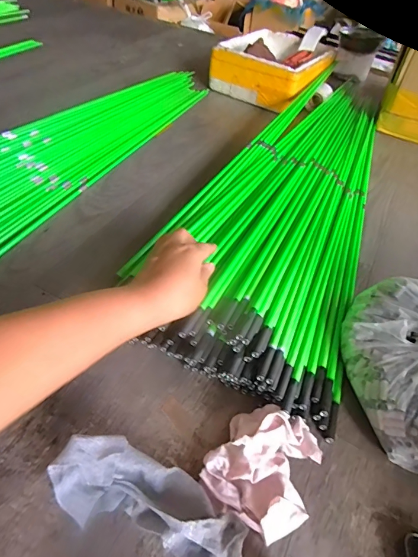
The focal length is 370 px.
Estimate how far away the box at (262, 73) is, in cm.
95.1
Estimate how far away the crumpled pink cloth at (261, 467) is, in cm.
32.2
